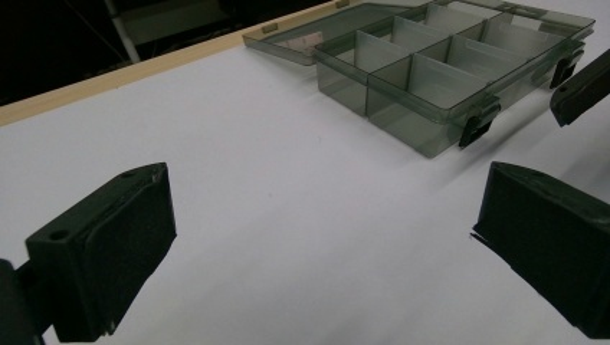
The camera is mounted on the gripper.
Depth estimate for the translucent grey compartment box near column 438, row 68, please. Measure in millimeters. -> 228
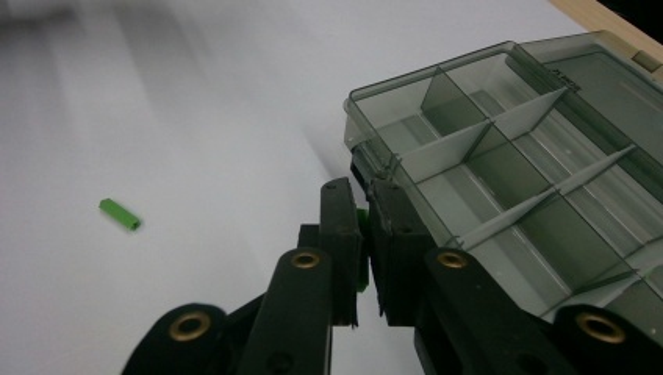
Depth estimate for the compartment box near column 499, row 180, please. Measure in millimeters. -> 196
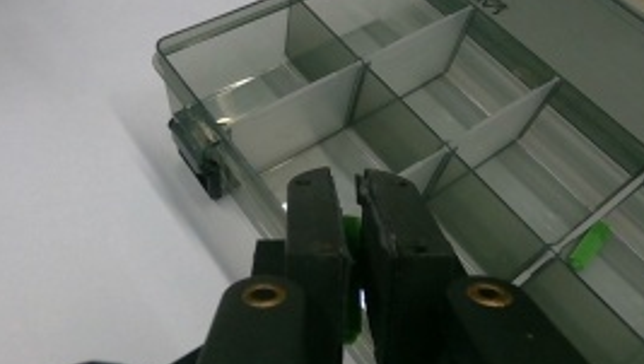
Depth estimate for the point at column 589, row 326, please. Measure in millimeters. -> 170
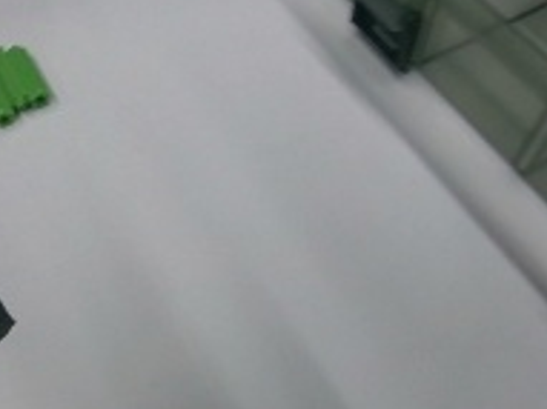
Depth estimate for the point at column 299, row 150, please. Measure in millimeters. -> 186
